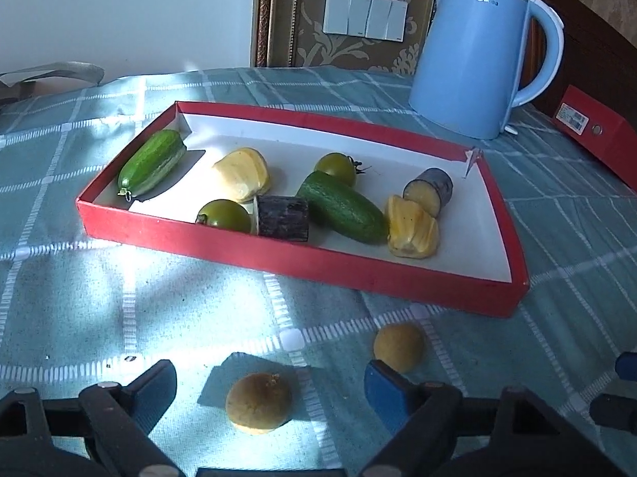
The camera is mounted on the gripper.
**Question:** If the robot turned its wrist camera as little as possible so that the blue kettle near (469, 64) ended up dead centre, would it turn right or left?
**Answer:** right

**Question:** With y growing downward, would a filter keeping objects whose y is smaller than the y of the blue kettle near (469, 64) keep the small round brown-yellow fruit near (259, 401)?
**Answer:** no

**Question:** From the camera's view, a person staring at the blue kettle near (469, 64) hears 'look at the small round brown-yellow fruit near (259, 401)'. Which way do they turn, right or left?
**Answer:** left

